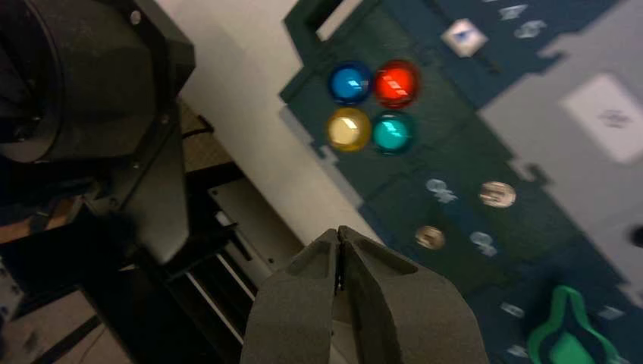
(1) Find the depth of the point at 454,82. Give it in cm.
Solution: 21.2 cm
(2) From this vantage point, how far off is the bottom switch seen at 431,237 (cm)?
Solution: 23.6 cm
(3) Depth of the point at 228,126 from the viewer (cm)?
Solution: 39.5 cm
